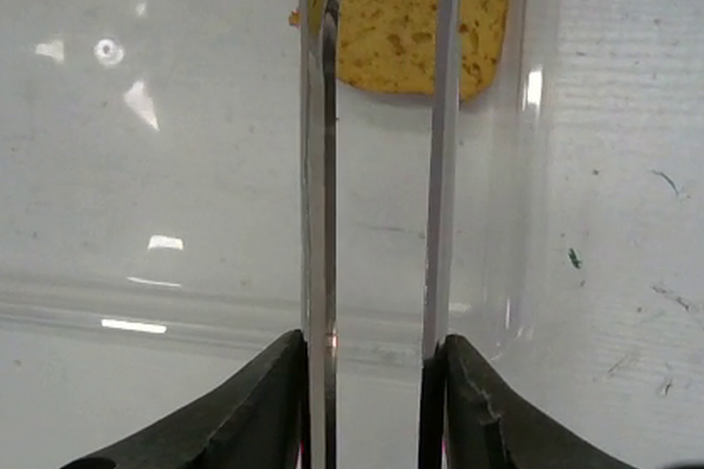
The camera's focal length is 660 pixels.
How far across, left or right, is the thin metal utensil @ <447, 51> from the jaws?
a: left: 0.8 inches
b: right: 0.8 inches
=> b
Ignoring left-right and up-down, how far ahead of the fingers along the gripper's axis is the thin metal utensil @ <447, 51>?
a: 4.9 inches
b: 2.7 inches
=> a
